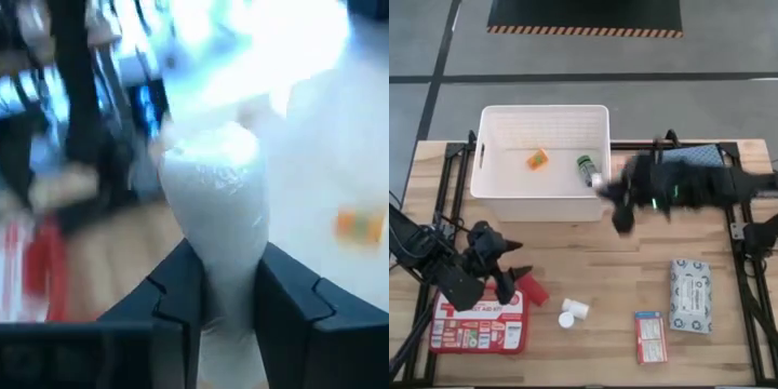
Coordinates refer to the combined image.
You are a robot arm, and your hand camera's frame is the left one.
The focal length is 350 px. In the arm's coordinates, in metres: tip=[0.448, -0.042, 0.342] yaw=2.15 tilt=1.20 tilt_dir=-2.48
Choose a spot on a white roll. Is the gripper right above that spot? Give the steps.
White roll: pixel (214, 205)
Spot straight below the gripper: (232, 255)
Offset right in the picture: about 0.001 m
Offset up in the picture: about -0.014 m, ignoring height (the point only appears above the landing spot because of the viewpoint)
Picture right, in the arm's axes = (cos(yaw), sin(yaw)) = (cos(2.15), sin(2.15)) = (-0.547, 0.837)
Picture up, in the arm's axes = (-sin(yaw), cos(yaw)) = (-0.837, -0.547)
Move = offset right * picture right + offset up * picture up = 0.001 * (-0.547, 0.837) + (-0.014) * (-0.837, -0.547) = (0.011, 0.008) m
Target = tip + move = (0.448, -0.042) + (0.011, 0.008) = (0.459, -0.034) m
Distance to move = sqrt(0.011^2 + 0.008^2) = 0.014 m
Lined up (within 0.02 m)? 0.014 < 0.02, so yes
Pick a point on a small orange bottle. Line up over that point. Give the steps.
Small orange bottle: pixel (360, 225)
Spot straight below the gripper: (232, 255)
Offset right in the picture: about 0.154 m
Offset up in the picture: about 0.270 m
Picture right, in the arm's axes = (cos(yaw), sin(yaw)) = (cos(2.15), sin(2.15)) = (-0.547, 0.837)
Picture up, in the arm's axes = (-sin(yaw), cos(yaw)) = (-0.837, -0.547)
Move = offset right * picture right + offset up * picture up = 0.154 * (-0.547, 0.837) + 0.270 * (-0.837, -0.547) = (-0.310, -0.019) m
Target = tip + move = (0.448, -0.042) + (-0.310, -0.019) = (0.138, -0.061) m
Distance to move = sqrt((-0.310)^2 + (-0.019)^2) = 0.311 m
Lined up before moving (within 0.02 m)? 0.311 >= 0.02, so no
